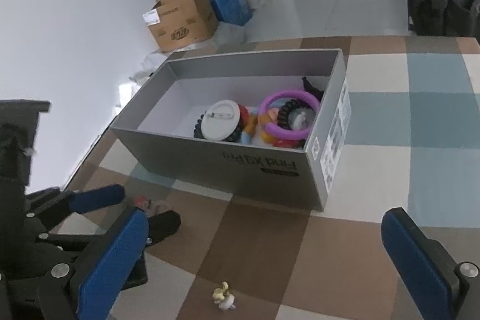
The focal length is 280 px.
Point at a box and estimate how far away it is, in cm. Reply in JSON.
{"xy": [148, 138], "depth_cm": 19.7}
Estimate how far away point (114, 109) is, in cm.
107.5
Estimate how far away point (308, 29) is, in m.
1.223
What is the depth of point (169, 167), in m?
0.223
